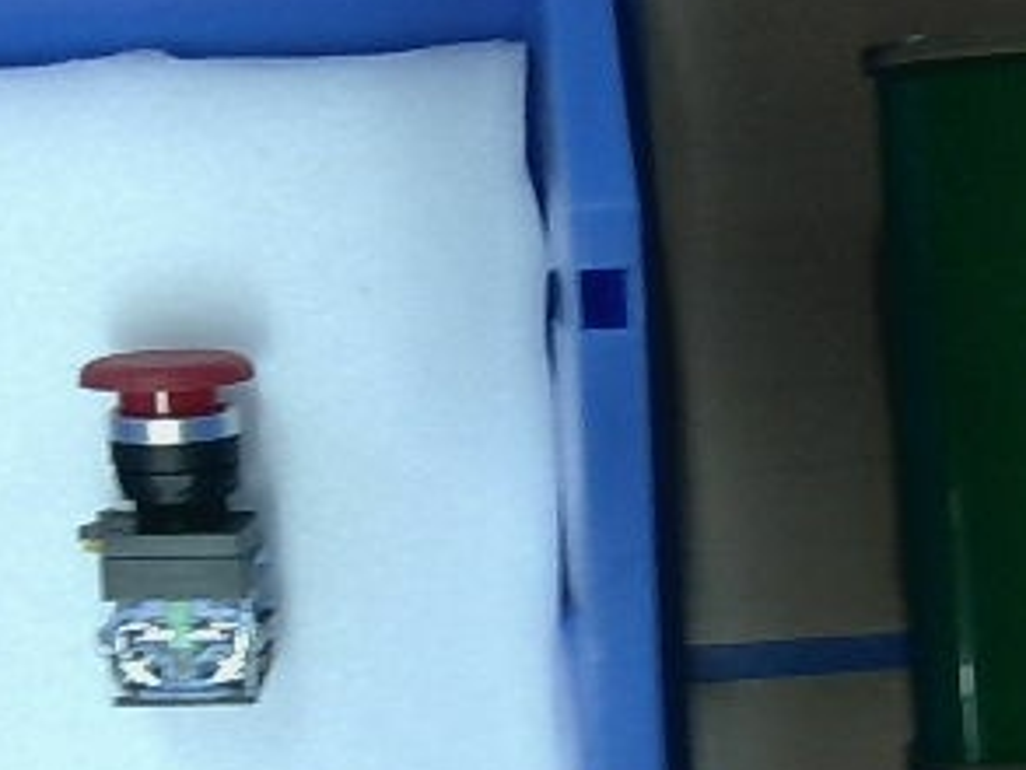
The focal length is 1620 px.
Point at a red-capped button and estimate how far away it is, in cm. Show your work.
Location: (159, 383)
Endpoints: (82, 383), (239, 383)
Size in the image = 239 - 82 = 157 px
Real size ≈ 3.5 cm
Distance from the camera = focal length · real size / size in the image = 1620 · 3.5 / 157 = 36.1 cm
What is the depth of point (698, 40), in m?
0.397
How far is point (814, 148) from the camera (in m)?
0.401
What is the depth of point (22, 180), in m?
0.372
